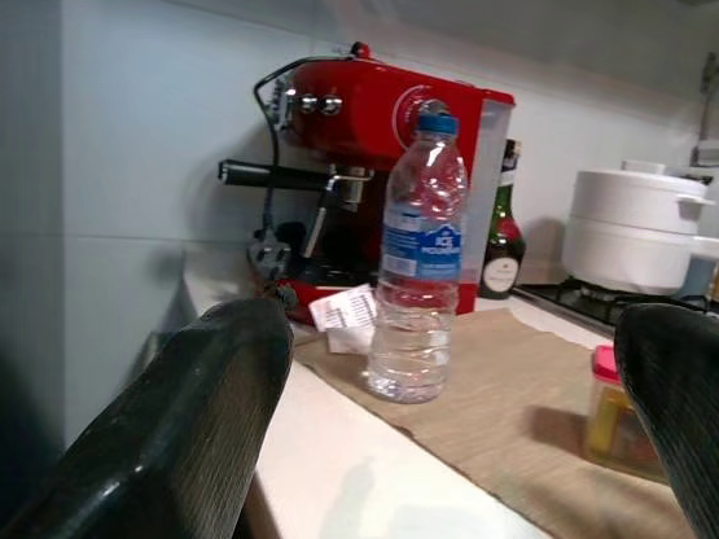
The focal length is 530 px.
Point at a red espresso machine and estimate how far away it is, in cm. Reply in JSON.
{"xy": [350, 108], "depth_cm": 51.4}
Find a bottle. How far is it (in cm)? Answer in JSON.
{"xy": [416, 294], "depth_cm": 38.6}
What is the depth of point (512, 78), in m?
0.883
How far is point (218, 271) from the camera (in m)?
0.702
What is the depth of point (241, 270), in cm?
71.6
